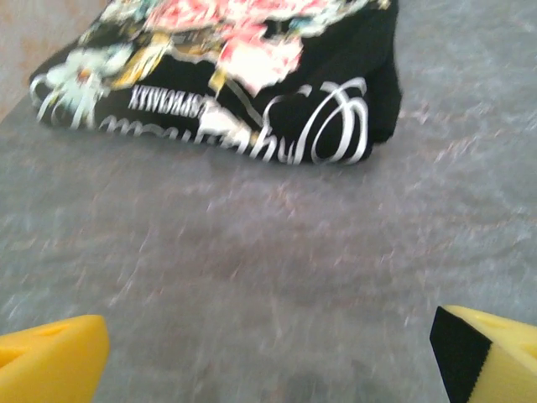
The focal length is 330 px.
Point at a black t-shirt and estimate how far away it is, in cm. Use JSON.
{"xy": [288, 81], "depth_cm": 18.5}
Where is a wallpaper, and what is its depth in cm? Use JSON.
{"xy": [36, 27], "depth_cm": 31.3}
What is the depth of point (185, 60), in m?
0.20
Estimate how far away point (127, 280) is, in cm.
17.4
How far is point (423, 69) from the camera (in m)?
0.24
